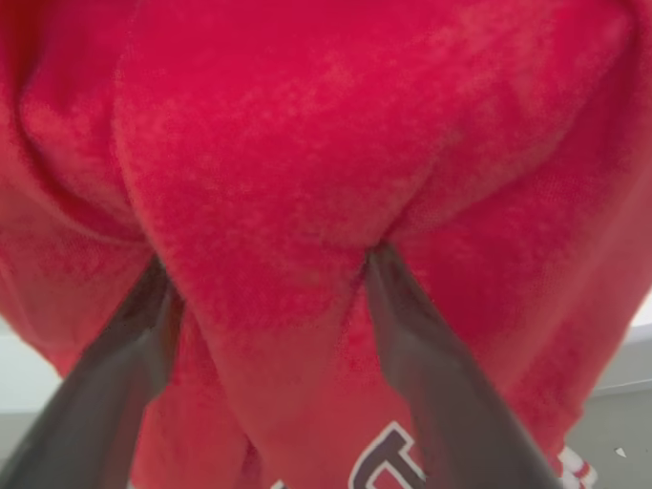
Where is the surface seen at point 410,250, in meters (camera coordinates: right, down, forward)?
(0.018, 0.001, 0.103)

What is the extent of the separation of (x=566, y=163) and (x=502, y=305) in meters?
0.032

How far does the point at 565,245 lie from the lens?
98mm

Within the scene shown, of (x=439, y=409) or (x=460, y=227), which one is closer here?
(x=439, y=409)

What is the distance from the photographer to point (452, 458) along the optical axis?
6.7 cm

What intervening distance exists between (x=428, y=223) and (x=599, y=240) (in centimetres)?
3.4

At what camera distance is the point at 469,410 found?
0.227 ft

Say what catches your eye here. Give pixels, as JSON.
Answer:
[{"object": "jersey", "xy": [345, 116]}]

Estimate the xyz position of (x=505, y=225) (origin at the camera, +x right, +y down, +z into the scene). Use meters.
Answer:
(0.036, -0.004, 0.099)

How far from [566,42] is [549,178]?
0.086 feet

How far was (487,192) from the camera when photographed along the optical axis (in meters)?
0.094

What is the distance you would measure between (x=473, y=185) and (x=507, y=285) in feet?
0.084

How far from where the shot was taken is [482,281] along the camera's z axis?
104 mm

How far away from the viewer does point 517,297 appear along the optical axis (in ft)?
0.341

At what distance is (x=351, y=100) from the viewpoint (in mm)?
77

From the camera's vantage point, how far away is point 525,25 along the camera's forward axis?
77 mm

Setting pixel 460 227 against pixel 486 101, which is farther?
pixel 460 227
